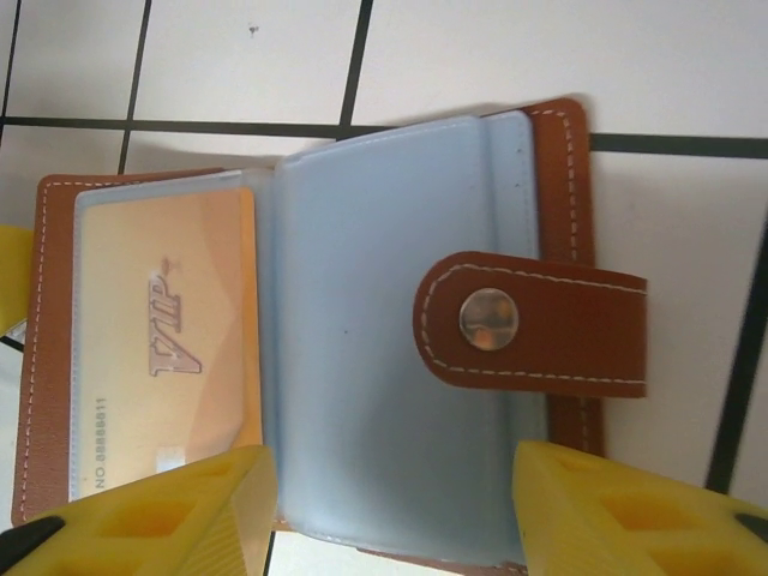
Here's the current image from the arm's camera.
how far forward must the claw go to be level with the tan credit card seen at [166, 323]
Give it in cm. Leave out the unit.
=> 4.5
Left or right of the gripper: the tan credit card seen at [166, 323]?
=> left
